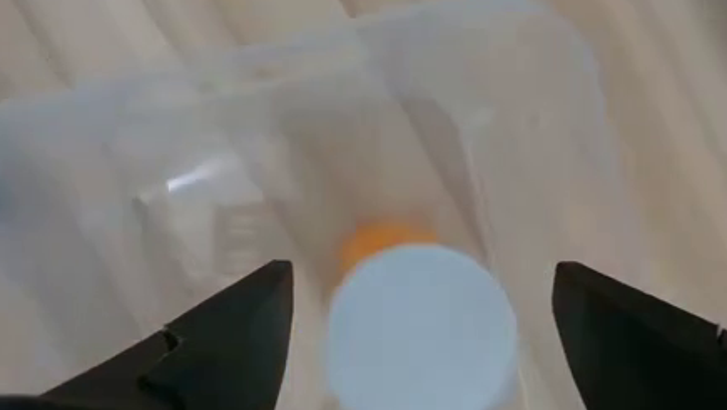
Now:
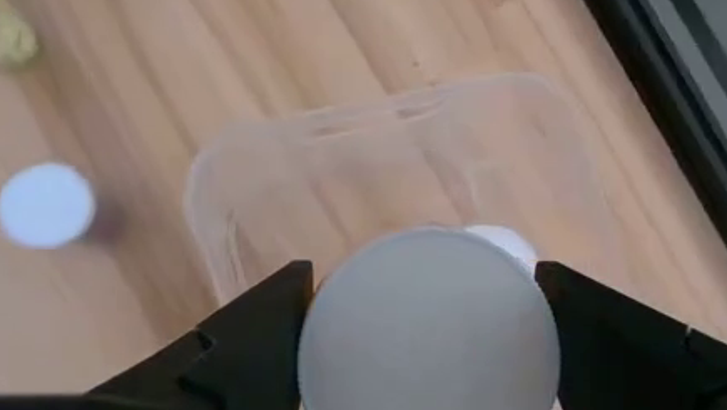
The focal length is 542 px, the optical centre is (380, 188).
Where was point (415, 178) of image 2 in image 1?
[383, 132]
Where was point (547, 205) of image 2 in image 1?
[576, 168]
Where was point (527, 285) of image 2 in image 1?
moved
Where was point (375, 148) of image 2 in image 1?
[326, 90]
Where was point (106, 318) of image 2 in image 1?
out of view
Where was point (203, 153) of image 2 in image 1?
[91, 102]
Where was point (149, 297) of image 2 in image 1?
[36, 287]
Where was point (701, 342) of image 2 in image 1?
on the gripper
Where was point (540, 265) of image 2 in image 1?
on the gripper
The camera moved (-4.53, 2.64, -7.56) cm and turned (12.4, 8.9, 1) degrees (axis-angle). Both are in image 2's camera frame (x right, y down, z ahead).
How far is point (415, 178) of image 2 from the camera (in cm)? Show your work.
Match in image 1: (383, 132)
Lens distortion: small
With the camera's turn undone = (383, 132) rotated by (-12.4, -8.9, -1) degrees = (298, 251)
Disparity in x = 298 - 415 = -117 px
Pixels from centre = 298 - 380 = -82 px
Depth = (focal length * move right - pixels from centre * move ahead) / disparity = (542 * (-4.53) - (-82) * (-7.56)) / (-117) = (-2455.26 - 619.92) / (-117) = -3075.18 / (-117) = 26.3 cm
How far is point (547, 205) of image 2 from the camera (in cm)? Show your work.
Match in image 1: (576, 168)
Lens distortion: small
With the camera's turn undone = (576, 168) rotated by (-12.4, -8.9, -1) degrees = (488, 282)
Disparity in y = 282 - 205 = 77 px
Pixels from centre = 282 - 188 = 94 px
Depth = (focal length * move down - pixels from centre * move ahead) / disparity = (542 * 2.64 - 94 * (-7.56)) / 77 = (1430.88 - (-710.64)) / 77 = 2141.52 / 77 = 27.8 cm
